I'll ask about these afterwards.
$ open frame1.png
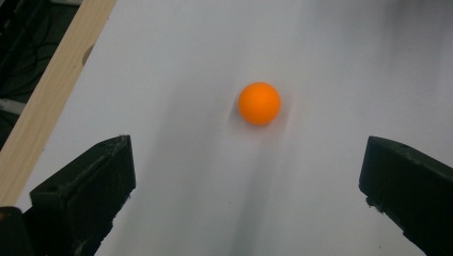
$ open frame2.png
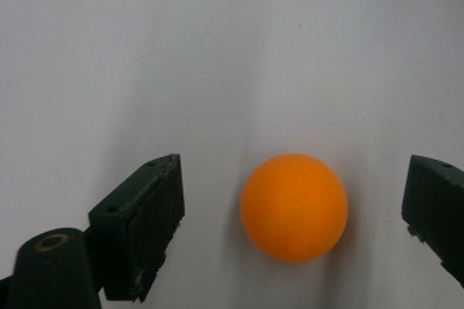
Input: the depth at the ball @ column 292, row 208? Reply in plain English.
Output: About 95 millimeters from the camera.
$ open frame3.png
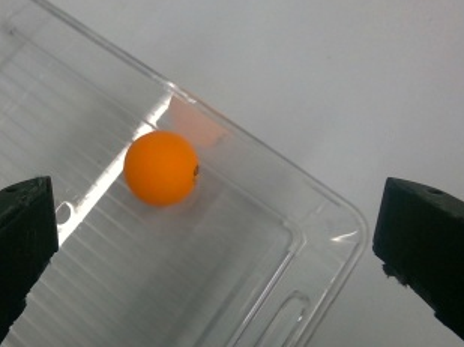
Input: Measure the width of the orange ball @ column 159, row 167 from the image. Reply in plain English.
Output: Somewhere near 38 millimeters.
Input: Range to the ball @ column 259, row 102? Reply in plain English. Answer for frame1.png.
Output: That's 209 millimeters.
